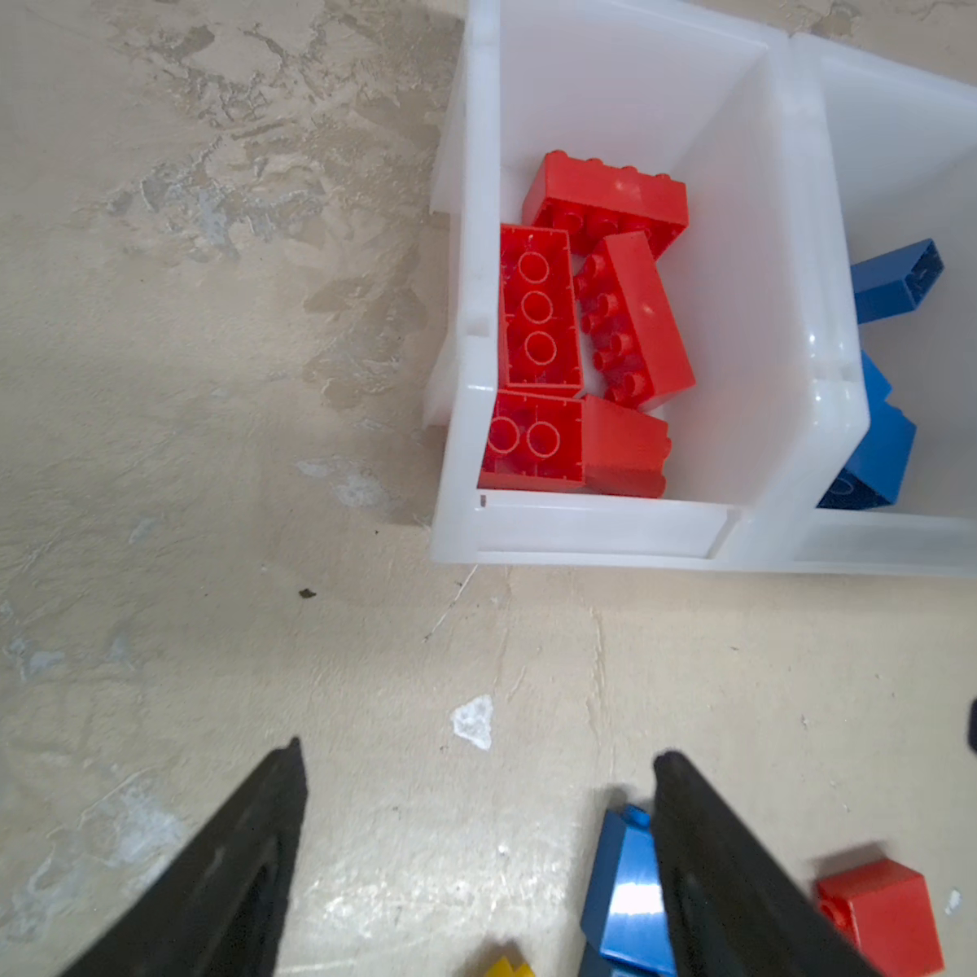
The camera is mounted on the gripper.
Operator: After rotating the frame by 180°, which direction from the red lego at (x=585, y=198), right or left, would you look to find the blue lego at (x=895, y=279)?
Robot: left
Operator: Would it be false to say the blue lego at (x=895, y=279) is to the right of the red lego at (x=585, y=198) from the camera's view?
Robot: no
